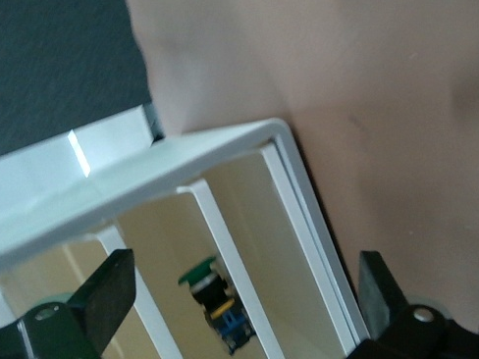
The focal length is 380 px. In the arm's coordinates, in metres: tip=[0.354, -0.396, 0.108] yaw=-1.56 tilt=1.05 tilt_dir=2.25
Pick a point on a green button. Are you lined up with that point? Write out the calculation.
Green button: pixel (211, 298)
Where the gripper would land if it went straight down: (414, 160)
Gap right in the picture: about -0.091 m
Gap up in the picture: about -0.167 m
Picture right, in the arm's axes = (cos(yaw), sin(yaw)) = (cos(-1.56), sin(-1.56)) = (0.011, -1.000)
Picture up, in the arm's axes = (-sin(yaw), cos(yaw)) = (1.000, 0.011)
Move = gap right * picture right + gap up * picture up = -0.091 * (0.011, -1.000) + (-0.167) * (1.000, 0.011) = (-0.168, 0.089) m
New position = tip + move = (0.354, -0.396) + (-0.168, 0.089) = (0.186, -0.307) m
Distance to move = sqrt((-0.168)^2 + 0.089^2) = 0.190 m
Lined up (within 0.02 m)? 0.190 >= 0.02, so no
